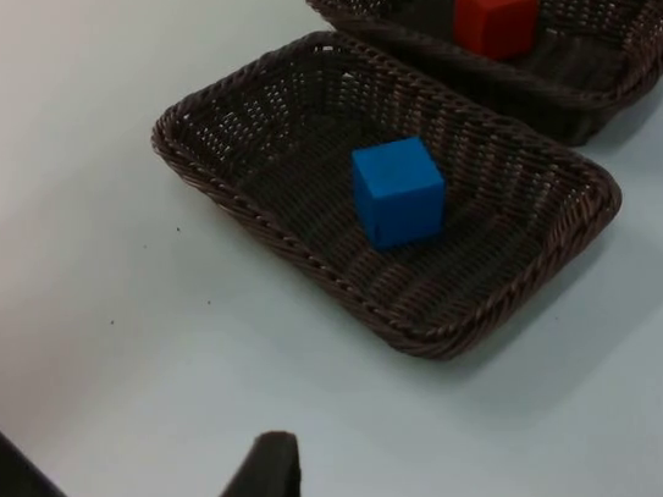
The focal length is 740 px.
Q1. What depth does the camera see the blue cube near (397,192) at?
A1. 47.9 centimetres.

Q2. Which one's further back, the red cube near (497,15) or the spot at (38,285)?
A2. The red cube near (497,15).

Q3. From the camera, how far is the spot at (40,192)?
A3. 59.1 centimetres.

Q4. Depth-wise, the spot at (145,215) or the spot at (359,464): which comes first?
A4. The spot at (359,464).

Q5. The red cube near (497,15) is how far from the blue cube near (397,192)?
A5. 22.4 centimetres.

Q6. Which of the spot at (208,29) and the spot at (227,298) is at the front, depth-wise?
A6. The spot at (227,298).

